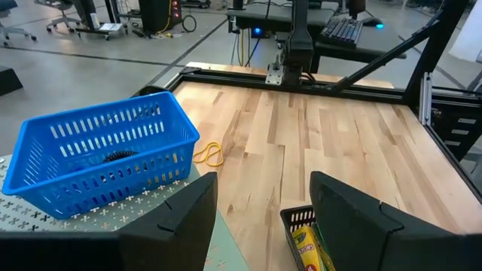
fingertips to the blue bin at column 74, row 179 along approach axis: 76mm.
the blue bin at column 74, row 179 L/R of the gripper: Left.
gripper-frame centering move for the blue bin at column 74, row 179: Left: 148mm / down: 44mm.
